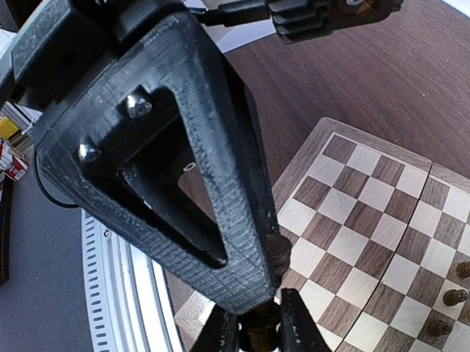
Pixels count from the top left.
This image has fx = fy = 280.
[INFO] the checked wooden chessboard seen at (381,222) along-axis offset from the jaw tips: 5.2 in
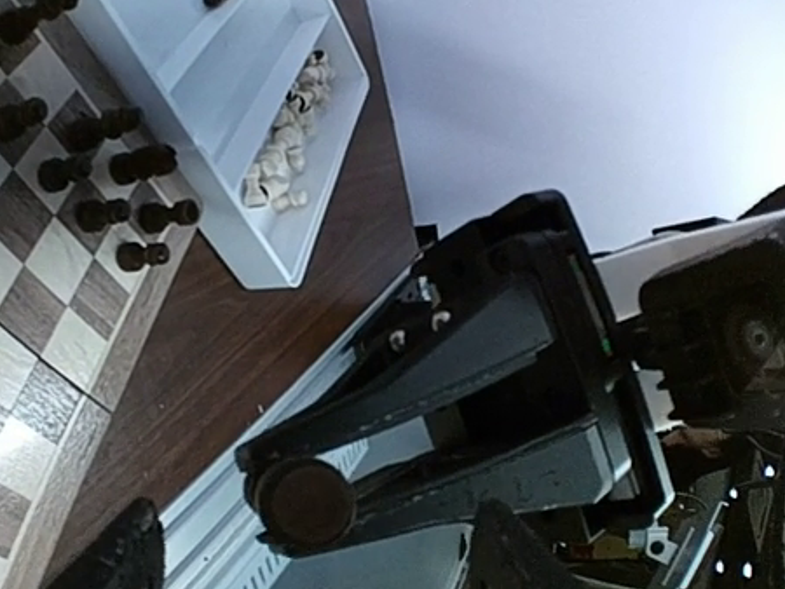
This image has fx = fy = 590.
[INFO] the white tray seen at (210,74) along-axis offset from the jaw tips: 14.0 in
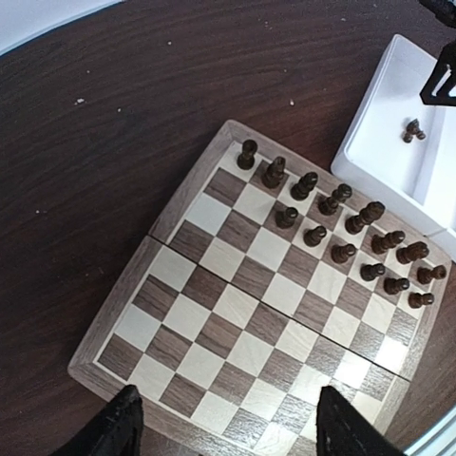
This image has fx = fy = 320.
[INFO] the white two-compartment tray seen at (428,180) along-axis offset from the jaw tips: 10.2 in
